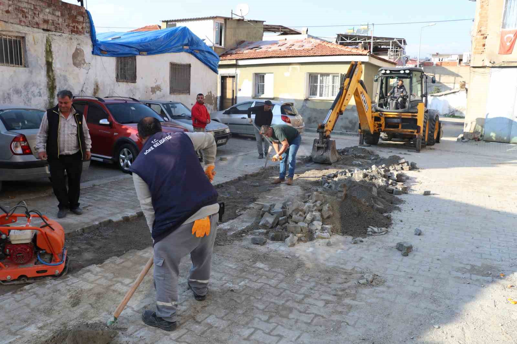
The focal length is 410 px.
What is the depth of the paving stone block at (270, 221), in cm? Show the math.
Edge pixels: (272, 214), (264, 229)
Actual span: about 24.9 cm
Span in the image = sqrt((272 - 264)^2 + (229 - 214)^2) = 17 px
Distance = focal length * actual span / span in the image = 410 * 24.9 / 17 = 600.5 cm
